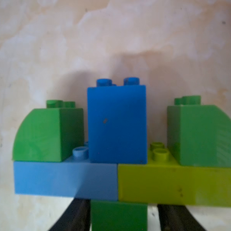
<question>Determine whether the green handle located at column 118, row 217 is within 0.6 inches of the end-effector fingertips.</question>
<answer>nope</answer>
